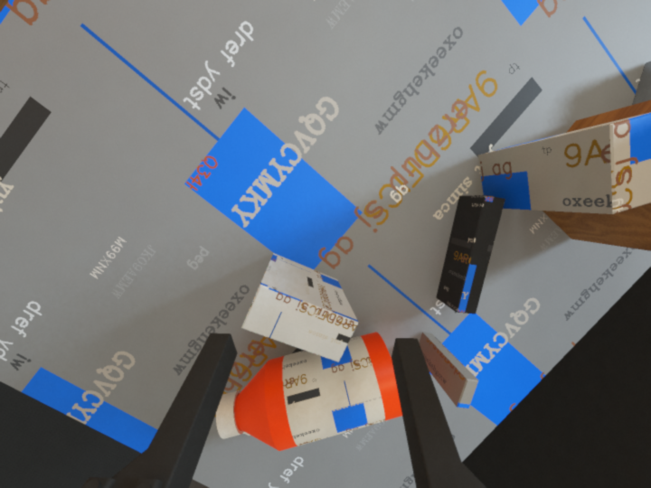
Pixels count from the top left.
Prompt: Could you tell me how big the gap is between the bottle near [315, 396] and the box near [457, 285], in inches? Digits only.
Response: 2.6

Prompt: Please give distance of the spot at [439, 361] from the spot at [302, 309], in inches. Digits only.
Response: 5.6

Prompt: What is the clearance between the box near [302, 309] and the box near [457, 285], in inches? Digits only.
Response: 3.8

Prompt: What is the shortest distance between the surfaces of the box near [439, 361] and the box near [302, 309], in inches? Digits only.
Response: 3.9

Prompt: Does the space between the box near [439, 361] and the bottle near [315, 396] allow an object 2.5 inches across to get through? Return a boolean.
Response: False

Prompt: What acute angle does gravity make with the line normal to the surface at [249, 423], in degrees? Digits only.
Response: 37

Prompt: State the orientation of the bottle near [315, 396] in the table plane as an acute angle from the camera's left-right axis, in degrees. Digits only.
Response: 12

